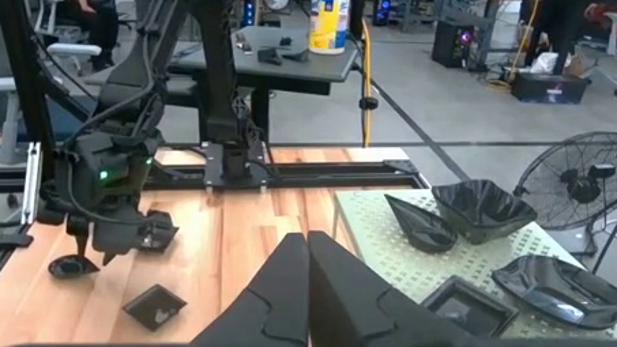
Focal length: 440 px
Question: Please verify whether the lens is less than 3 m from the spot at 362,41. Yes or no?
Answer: yes

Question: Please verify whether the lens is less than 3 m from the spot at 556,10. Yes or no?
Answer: no

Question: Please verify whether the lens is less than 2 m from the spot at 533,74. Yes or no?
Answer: no

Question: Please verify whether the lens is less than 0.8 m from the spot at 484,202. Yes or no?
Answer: yes

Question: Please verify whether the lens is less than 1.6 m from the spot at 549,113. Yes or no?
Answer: no

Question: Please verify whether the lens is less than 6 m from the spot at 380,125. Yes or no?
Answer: yes

